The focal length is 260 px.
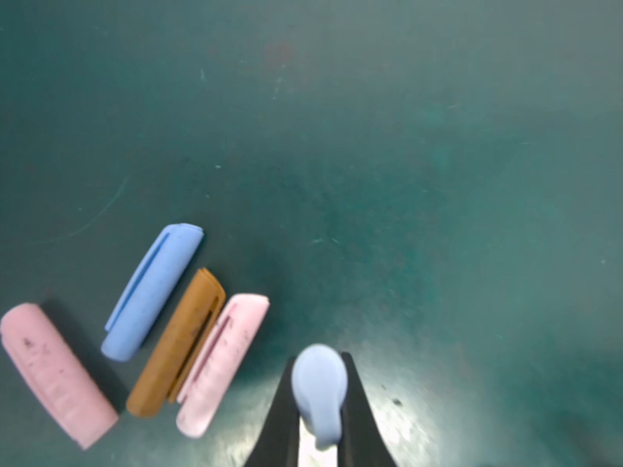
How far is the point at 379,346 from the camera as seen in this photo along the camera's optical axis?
14.0 cm

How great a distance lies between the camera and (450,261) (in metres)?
0.15

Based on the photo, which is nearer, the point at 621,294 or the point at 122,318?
the point at 122,318

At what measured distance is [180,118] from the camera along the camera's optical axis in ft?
0.43

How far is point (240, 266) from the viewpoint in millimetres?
131

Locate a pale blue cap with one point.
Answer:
(319, 388)

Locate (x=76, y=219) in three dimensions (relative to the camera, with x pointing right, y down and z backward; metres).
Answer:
(-0.108, -0.006, -0.121)

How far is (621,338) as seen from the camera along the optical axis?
0.548 feet

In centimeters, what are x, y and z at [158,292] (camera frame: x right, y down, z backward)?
(-6.6, 2.4, -11.5)

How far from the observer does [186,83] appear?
0.13m

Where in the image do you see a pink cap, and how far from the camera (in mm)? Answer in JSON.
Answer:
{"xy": [56, 374], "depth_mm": 107}

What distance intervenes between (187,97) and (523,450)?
256mm

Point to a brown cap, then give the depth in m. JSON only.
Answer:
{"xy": [177, 343], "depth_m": 0.114}

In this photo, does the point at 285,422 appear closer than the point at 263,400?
Yes

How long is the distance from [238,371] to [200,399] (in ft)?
0.06

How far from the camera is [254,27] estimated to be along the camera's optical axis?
143mm

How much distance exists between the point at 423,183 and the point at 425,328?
0.252ft

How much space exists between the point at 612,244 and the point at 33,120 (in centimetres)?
33.9

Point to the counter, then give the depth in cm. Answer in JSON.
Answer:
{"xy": [389, 162], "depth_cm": 15.0}

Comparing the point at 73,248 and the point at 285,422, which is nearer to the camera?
the point at 285,422

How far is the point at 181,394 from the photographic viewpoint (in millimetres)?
116
